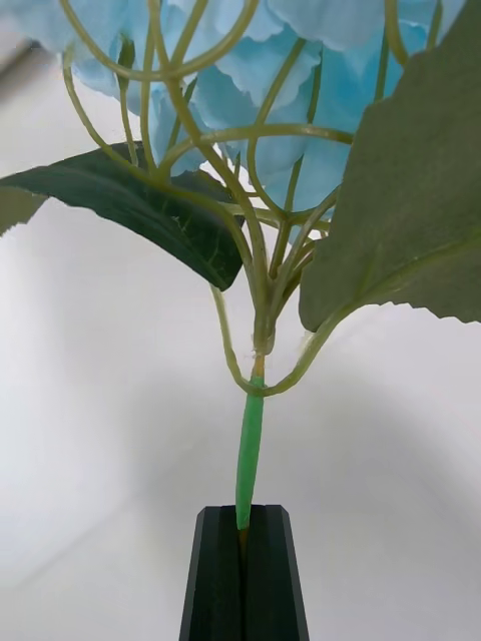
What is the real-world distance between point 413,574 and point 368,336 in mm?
127

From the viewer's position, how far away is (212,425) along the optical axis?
25.5 cm

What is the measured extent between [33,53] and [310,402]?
1.610ft

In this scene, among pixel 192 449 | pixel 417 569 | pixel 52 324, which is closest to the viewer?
pixel 417 569

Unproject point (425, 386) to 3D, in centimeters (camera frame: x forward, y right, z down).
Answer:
(22.0, 10.6, 3.6)

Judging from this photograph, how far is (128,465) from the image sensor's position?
26.8 cm

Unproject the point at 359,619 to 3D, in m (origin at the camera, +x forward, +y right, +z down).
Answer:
(0.201, 0.064, 0.154)

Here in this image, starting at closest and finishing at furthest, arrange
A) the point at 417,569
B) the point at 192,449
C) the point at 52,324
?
1. the point at 417,569
2. the point at 192,449
3. the point at 52,324

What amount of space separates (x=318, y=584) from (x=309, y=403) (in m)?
0.10

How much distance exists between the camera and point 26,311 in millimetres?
338

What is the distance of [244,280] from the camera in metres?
0.28

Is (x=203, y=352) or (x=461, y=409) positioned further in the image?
(x=203, y=352)

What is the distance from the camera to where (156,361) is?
0.28 m

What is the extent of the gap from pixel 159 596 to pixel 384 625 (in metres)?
0.13

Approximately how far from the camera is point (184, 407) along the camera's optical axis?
0.869 ft

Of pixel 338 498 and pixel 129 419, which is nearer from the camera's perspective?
pixel 338 498

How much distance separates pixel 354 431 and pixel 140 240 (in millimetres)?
213

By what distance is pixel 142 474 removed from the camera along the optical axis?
26.2cm

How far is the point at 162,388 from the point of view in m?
0.27

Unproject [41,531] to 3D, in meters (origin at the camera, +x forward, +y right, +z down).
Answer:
(0.276, -0.137, 0.149)

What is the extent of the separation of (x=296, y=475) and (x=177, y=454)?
78mm

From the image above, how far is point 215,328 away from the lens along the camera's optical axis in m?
0.27

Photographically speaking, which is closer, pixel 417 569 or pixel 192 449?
pixel 417 569
